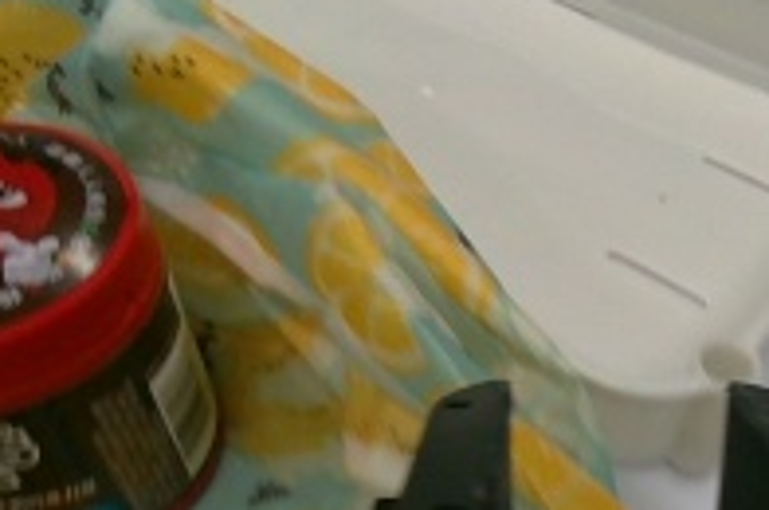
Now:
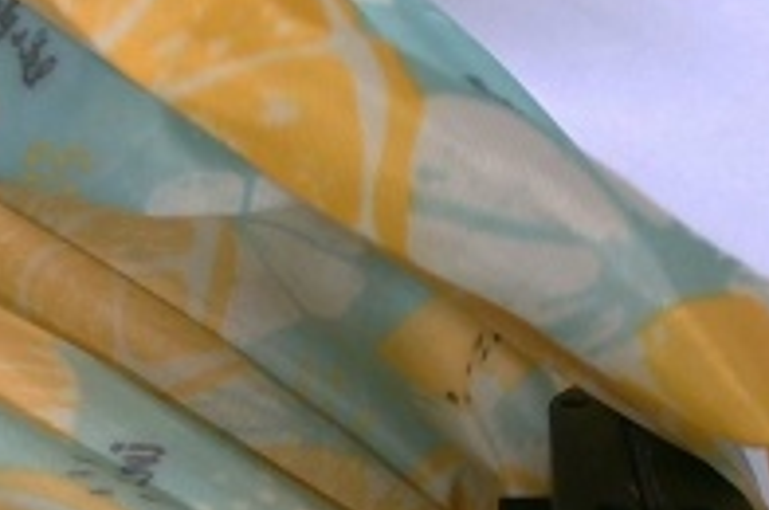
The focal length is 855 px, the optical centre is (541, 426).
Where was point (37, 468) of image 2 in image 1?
out of view
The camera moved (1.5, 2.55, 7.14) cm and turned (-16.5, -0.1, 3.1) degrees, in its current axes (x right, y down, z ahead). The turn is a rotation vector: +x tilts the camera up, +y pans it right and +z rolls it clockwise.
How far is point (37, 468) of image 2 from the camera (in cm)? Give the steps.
Match in image 1: out of view, so can't triangulate
Depth ≈ 9.0 cm
